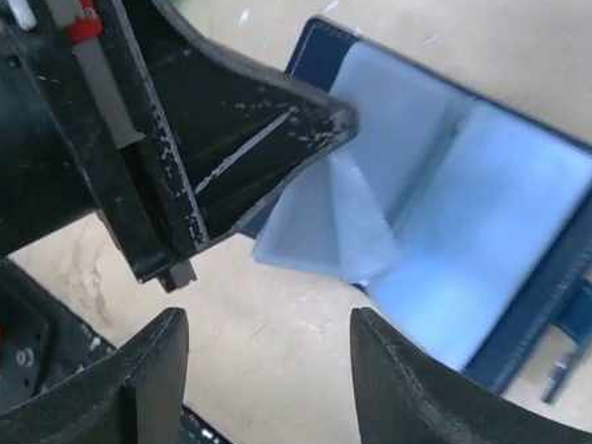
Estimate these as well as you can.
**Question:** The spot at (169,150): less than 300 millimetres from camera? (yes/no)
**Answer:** Yes

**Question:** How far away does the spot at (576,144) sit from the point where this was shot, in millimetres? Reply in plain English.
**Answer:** The depth at the spot at (576,144) is 218 millimetres.

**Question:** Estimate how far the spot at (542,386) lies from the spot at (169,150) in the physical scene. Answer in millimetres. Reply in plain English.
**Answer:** The spot at (169,150) and the spot at (542,386) are 179 millimetres apart.

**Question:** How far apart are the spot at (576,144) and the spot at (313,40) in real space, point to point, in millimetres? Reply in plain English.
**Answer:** distance from the spot at (576,144) to the spot at (313,40) is roughly 111 millimetres

